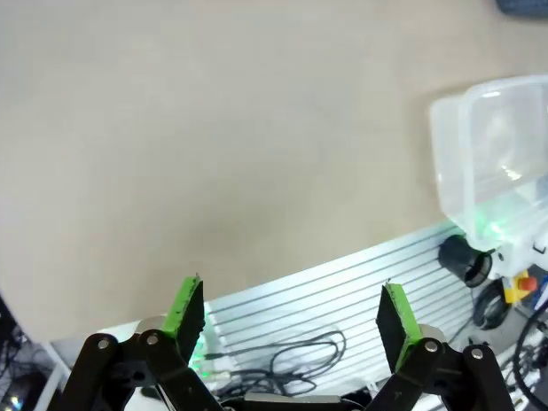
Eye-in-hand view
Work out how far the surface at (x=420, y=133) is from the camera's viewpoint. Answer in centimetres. Approximately 39.8 cm
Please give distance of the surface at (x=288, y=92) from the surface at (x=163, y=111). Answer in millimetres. Approximately 147 mm
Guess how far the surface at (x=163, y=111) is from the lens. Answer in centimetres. Approximately 34.5 cm
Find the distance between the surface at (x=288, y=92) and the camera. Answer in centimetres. Approximately 36.0 cm
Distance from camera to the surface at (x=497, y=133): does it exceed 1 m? No
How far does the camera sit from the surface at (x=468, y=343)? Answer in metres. Approximately 0.742 m
